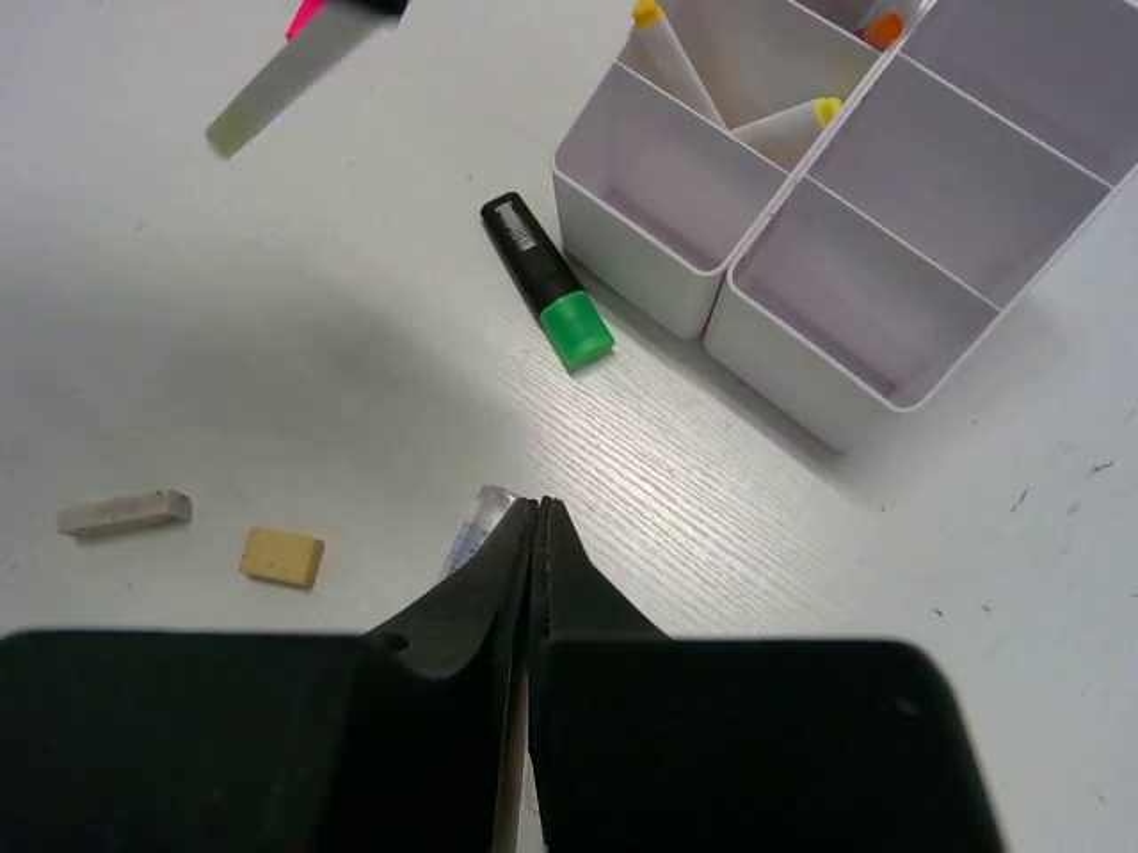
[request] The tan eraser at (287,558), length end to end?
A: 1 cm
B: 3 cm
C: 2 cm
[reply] B
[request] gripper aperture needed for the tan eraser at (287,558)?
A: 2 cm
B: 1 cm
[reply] A
